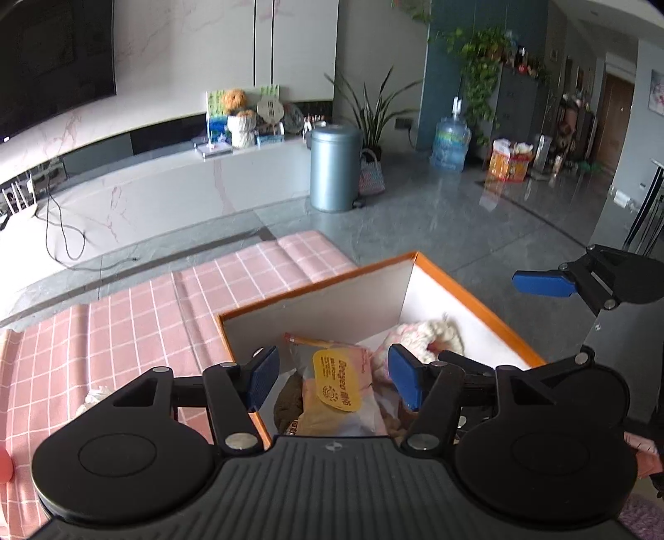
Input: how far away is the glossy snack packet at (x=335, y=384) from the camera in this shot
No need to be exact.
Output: 236 mm
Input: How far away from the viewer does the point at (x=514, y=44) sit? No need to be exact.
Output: 1762 mm
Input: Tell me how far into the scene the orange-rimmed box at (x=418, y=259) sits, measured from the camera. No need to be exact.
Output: 317 mm
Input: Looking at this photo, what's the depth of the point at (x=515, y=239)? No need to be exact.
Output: 1409 mm
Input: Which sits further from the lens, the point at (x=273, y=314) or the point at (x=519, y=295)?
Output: The point at (x=519, y=295)
